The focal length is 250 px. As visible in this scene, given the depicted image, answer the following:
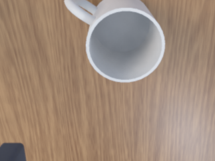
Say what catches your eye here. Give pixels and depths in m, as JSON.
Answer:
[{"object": "mug", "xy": [120, 37], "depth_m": 0.339}]

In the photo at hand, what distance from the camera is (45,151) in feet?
1.44

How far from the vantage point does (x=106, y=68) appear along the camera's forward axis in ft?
0.94

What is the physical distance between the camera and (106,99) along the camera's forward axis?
391 mm

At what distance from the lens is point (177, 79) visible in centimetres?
37.4

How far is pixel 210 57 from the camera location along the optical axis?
14.06 inches

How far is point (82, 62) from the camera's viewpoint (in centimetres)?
36.1

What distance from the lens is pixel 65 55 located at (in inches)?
14.04

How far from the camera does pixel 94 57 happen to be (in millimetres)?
279
